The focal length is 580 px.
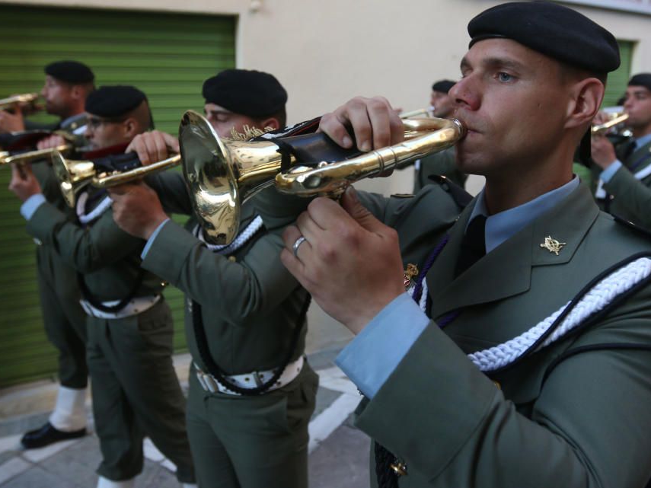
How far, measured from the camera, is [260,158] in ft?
3.56

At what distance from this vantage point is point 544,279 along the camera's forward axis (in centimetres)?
113

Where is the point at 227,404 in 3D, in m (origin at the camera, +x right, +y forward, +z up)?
(-0.38, 2.24, -0.62)

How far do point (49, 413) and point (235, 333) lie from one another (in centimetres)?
282

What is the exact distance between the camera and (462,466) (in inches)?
34.3

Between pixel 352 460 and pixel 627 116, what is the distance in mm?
3449

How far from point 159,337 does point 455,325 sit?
2218 mm

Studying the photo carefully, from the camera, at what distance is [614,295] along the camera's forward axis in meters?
1.00

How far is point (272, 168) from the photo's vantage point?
42.9 inches

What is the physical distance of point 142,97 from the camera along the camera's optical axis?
326cm

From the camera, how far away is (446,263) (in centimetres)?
133

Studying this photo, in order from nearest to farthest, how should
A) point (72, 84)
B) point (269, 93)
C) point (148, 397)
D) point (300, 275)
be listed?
point (300, 275), point (269, 93), point (148, 397), point (72, 84)

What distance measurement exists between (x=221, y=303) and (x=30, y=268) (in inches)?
119

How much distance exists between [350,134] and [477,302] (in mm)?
422

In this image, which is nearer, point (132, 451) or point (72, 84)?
point (132, 451)

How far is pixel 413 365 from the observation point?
0.89 m

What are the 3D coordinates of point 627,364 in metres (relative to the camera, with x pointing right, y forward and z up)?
(0.50, 0.95, -0.20)

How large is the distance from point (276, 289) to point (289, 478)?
0.78 metres

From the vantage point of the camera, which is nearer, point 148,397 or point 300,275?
point 300,275

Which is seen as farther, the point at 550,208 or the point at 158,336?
the point at 158,336

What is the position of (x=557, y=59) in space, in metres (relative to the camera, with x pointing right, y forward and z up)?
(0.46, 1.13, 0.36)

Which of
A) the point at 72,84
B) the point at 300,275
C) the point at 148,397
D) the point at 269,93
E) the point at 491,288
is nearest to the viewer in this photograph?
the point at 300,275

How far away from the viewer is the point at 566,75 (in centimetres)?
115
